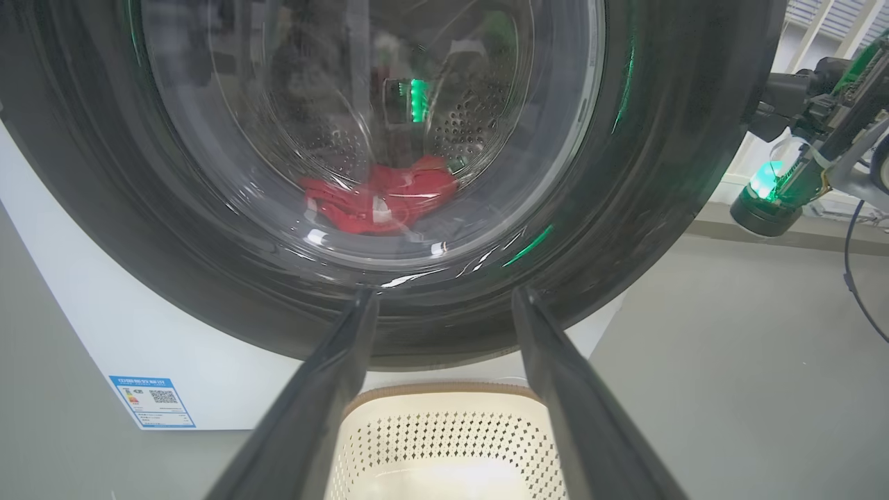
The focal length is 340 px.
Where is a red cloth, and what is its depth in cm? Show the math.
Location: (418, 188)
Edges: (318, 210), (456, 185)
Apparent span = √((456 − 318)² + (210 − 185)²) = 140 px
Actual span ≈ 14.6 cm
Depth = focal length × actual span / apparent span = 340 × 14.6 / 140 = 35.5 cm
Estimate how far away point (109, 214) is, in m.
0.232
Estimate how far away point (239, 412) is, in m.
0.432
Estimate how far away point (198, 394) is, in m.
0.401
